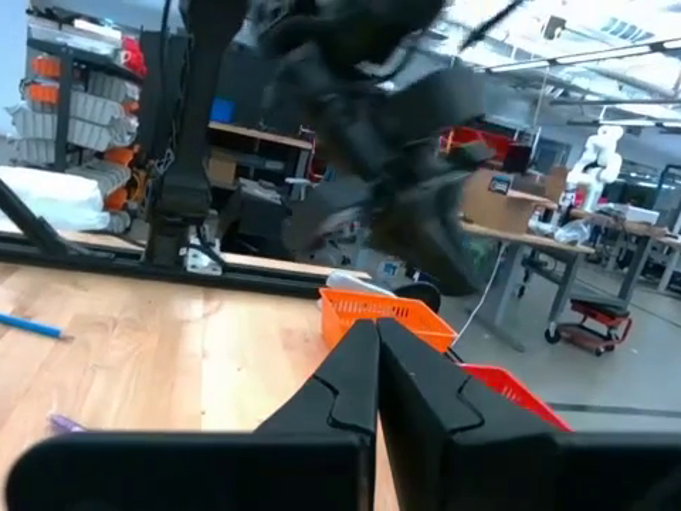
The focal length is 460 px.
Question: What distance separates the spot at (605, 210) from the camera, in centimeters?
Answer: 332.4 cm

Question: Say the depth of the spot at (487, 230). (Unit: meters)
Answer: 2.731 m

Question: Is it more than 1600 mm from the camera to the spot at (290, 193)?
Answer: Yes

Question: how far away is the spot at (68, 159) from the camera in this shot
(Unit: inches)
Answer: 96.4 in

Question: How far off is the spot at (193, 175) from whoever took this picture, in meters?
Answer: 0.612 m

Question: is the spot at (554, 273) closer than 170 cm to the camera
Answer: No

